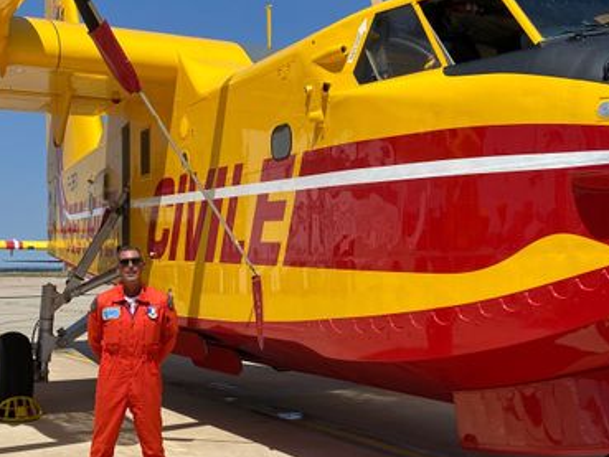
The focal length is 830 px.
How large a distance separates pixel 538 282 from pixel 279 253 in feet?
8.01

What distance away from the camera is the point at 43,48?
856 cm

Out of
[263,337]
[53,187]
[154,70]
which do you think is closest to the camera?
[263,337]

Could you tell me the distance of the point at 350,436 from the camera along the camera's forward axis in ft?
25.3

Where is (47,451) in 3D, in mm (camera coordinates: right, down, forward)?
(-2209, 1913, 7122)

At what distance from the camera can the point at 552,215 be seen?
439cm

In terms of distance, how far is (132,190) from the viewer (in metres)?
9.94

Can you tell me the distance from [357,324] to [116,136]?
6.03 m

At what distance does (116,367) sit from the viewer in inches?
196

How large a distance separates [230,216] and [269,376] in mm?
5203

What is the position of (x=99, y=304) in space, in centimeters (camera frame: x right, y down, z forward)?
(-125, 47, 508)

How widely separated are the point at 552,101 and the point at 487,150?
0.46 metres

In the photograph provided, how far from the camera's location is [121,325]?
498 cm

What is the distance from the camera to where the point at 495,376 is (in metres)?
4.91

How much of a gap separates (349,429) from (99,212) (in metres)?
4.75

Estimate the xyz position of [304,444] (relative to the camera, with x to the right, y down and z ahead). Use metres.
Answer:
(0.00, 1.93, 7.35)

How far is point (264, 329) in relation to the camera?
21.5ft

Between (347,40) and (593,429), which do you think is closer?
(593,429)

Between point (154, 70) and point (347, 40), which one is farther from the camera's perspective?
point (154, 70)

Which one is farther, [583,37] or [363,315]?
[363,315]

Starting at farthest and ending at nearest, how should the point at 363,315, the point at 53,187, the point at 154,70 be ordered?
the point at 53,187 → the point at 154,70 → the point at 363,315

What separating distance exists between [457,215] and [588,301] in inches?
36.8

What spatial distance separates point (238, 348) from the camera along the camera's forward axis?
315 inches
